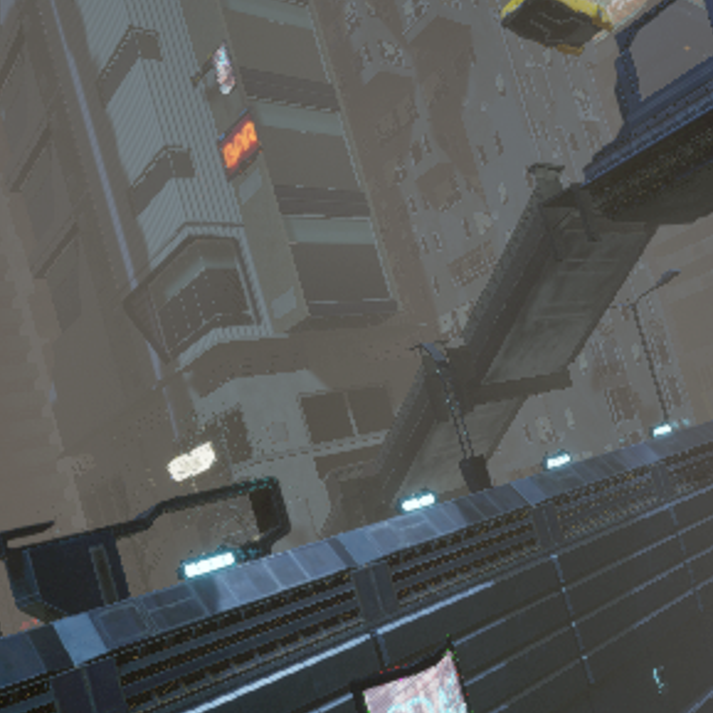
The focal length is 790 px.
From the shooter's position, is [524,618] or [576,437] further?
[576,437]

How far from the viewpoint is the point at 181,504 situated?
18467 millimetres

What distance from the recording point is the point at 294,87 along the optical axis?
4355 centimetres

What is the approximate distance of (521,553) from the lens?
2002 centimetres

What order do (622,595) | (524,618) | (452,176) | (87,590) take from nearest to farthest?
(87,590), (524,618), (622,595), (452,176)

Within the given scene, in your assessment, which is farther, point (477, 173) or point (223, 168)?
point (477, 173)

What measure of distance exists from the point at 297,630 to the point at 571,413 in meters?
35.6

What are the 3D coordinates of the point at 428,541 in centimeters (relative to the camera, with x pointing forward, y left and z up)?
(1862, -176, -448)

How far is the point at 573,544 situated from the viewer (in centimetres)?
2104

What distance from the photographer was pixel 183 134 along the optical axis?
42.4 m

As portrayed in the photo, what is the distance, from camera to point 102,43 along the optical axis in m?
45.3

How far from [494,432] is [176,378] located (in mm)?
19772

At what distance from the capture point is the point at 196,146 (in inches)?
1676

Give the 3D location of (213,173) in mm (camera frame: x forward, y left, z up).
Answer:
(42579, 6544, 8709)

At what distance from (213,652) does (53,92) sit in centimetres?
4358

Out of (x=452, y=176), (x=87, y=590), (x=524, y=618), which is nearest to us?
(x=87, y=590)

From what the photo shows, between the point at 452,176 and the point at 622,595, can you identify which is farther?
the point at 452,176

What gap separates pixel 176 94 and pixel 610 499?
30.7 metres

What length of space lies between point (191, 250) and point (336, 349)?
8.41 metres

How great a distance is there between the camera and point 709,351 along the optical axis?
67746 mm

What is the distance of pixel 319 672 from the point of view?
15.5 metres

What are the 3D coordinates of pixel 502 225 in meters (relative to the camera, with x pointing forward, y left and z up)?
(51.55, -9.68, 8.30)

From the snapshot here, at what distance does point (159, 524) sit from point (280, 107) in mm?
23889
